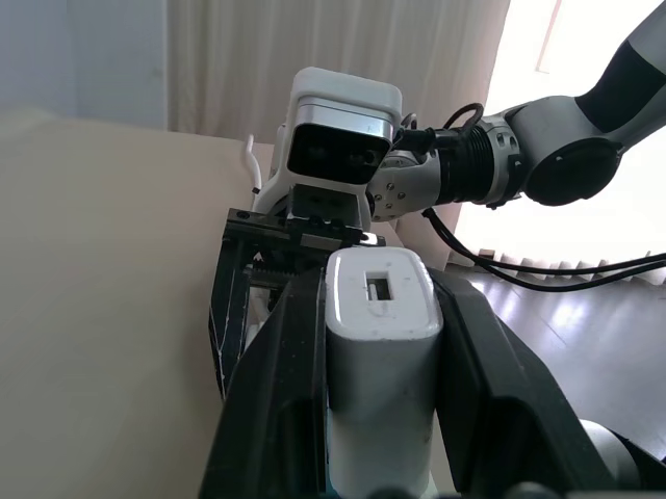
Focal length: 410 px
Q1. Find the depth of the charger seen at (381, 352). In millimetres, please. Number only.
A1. 72

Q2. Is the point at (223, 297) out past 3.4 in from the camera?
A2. yes

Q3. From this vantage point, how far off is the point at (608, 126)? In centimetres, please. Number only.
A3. 25.8

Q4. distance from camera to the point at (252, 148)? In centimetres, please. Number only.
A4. 55.2

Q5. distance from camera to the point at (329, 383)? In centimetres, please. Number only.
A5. 7.8

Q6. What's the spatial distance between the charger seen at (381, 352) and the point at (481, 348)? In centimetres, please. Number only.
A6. 1.7

